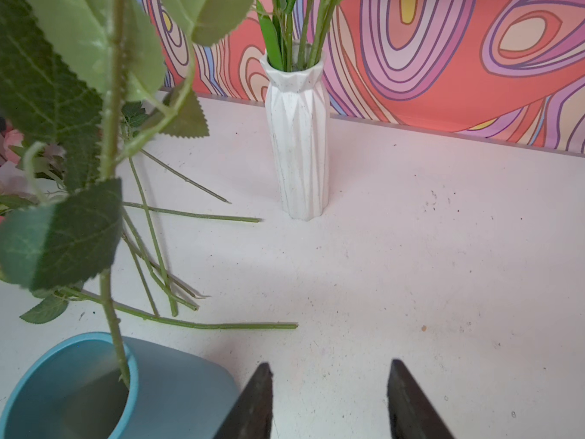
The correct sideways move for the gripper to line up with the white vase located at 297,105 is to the left.
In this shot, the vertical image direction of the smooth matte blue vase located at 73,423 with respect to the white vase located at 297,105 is down.
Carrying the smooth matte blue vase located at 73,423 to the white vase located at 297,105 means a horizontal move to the right in the frame.
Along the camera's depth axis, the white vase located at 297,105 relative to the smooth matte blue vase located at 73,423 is farther.
